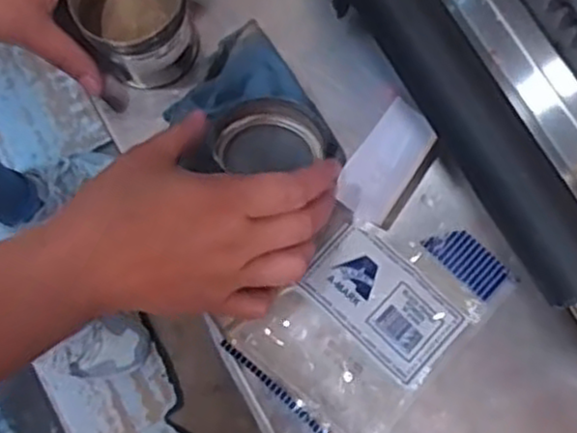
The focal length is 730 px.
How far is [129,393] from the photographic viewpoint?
1255mm

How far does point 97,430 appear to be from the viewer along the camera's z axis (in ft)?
4.08

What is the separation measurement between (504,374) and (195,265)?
0.663 feet

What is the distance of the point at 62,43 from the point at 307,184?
0.17 m

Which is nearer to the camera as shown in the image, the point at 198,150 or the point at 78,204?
the point at 78,204

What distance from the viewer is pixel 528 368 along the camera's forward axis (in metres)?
0.43

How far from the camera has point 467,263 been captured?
444 millimetres

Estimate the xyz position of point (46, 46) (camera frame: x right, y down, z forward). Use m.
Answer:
(-0.140, -0.099, 0.428)

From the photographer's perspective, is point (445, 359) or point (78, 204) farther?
point (445, 359)

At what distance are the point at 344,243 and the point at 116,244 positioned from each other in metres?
0.15

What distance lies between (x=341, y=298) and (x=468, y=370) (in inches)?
3.46

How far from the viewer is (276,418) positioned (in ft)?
1.44

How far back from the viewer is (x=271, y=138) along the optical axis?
17.84 inches

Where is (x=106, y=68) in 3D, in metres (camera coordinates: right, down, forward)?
(-0.116, -0.095, 0.471)

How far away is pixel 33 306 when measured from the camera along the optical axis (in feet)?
1.07

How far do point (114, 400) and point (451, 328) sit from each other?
93.9 centimetres

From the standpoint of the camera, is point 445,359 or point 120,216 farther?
point 445,359

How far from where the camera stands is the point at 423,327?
43.5 cm

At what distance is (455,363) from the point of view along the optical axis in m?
0.44

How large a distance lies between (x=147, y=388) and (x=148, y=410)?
37 mm

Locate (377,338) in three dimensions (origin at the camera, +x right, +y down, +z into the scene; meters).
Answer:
(0.053, 0.072, 0.431)
